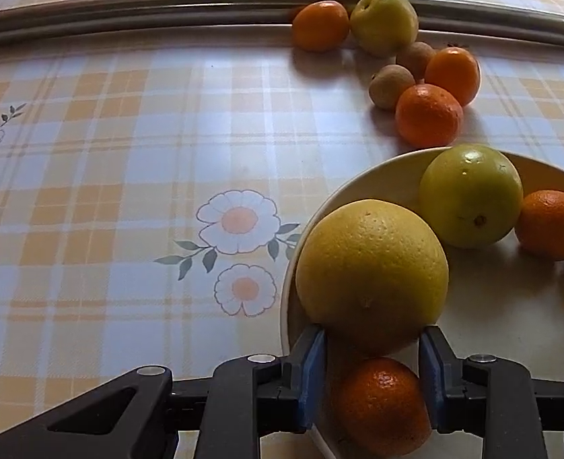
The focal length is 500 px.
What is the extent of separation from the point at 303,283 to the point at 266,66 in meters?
0.206

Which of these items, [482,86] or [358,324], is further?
[482,86]

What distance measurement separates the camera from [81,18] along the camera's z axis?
0.328 metres

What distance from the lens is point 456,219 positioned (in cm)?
20.2

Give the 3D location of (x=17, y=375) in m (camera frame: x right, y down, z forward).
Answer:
(-0.112, 0.059, 0.183)

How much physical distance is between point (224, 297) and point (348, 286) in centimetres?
8.1

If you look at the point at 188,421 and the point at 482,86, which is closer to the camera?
the point at 188,421

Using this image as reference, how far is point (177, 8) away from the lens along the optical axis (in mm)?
334

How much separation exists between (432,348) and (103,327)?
0.452 ft

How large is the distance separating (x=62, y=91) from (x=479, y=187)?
25.9 cm

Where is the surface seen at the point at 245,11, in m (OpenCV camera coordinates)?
(-0.031, -0.155, 0.338)

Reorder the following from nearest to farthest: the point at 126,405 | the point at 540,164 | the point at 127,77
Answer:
the point at 126,405
the point at 540,164
the point at 127,77

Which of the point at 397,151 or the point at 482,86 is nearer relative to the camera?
the point at 397,151

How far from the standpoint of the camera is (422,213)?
21.8 cm

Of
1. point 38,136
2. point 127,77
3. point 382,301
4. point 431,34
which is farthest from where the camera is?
point 431,34

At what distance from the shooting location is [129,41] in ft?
1.106

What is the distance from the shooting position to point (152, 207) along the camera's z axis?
243mm

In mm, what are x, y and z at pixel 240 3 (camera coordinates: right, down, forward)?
(-34, -160, 336)

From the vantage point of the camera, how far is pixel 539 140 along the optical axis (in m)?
0.290

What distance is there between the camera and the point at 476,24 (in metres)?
0.354

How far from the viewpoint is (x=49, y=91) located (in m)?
0.299

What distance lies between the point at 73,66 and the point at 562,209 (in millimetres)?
315

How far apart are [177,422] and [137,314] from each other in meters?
0.118
